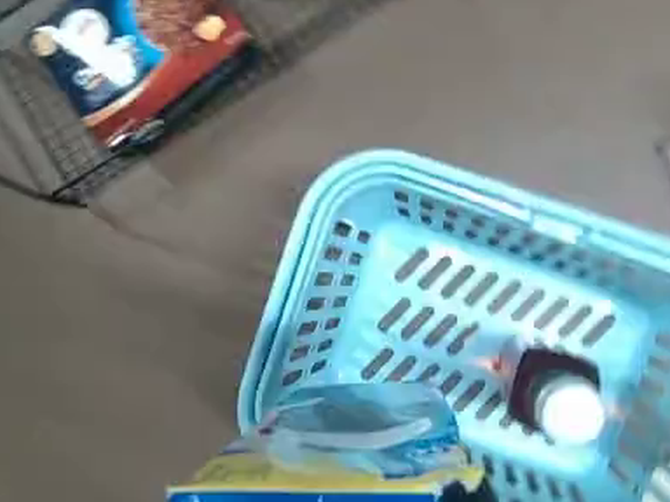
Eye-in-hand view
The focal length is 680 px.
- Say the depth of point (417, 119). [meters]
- Roughly 0.608 m.
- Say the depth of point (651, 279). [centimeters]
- I'd say 45.6 cm.
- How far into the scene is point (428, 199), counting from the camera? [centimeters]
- Point (428, 199) sits about 45.8 cm away.
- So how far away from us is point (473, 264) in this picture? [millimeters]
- 594 mm or so.
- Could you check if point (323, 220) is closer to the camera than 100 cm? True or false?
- True.
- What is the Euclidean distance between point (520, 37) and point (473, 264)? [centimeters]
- I get 20.4 cm.
